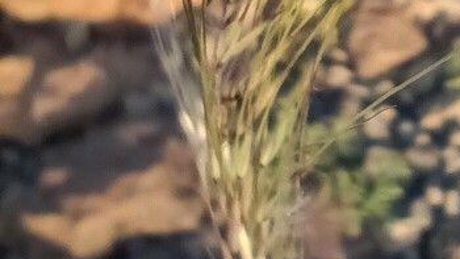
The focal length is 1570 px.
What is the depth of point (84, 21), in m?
0.651
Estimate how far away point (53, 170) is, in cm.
60.5
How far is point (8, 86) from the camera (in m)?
0.621
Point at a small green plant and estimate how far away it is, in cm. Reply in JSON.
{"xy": [359, 176], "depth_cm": 61.9}
